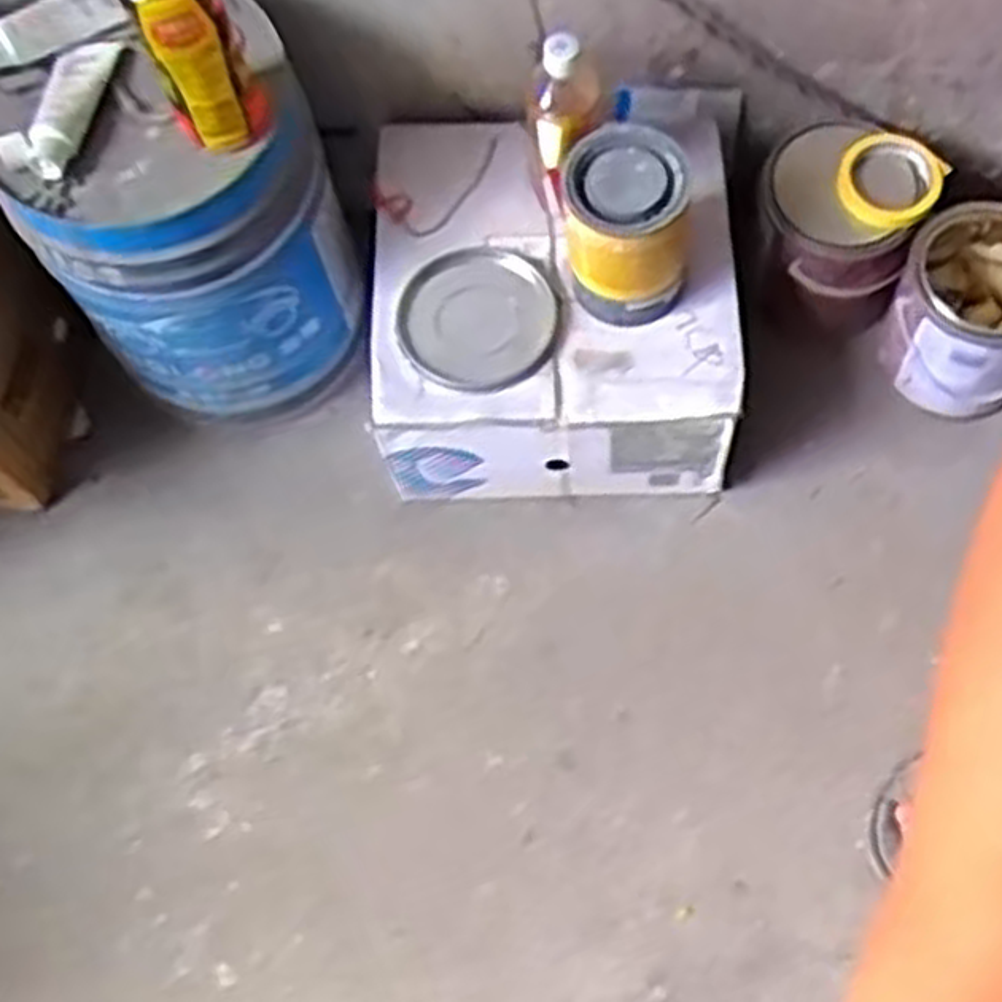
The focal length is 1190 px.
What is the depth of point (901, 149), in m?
1.15
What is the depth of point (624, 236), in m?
1.00
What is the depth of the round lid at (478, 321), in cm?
111.4
